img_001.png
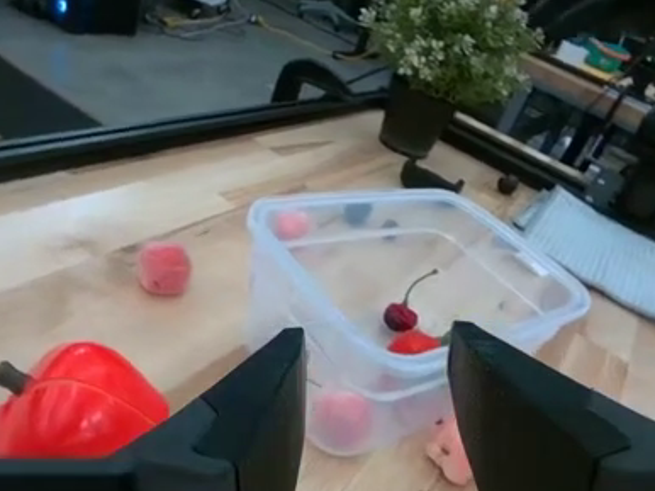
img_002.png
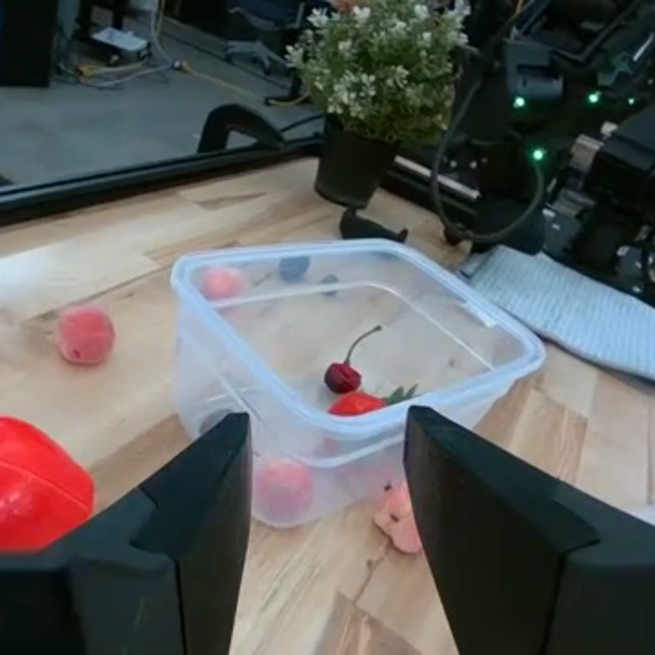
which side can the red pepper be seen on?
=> left
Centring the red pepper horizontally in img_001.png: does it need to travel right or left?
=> right
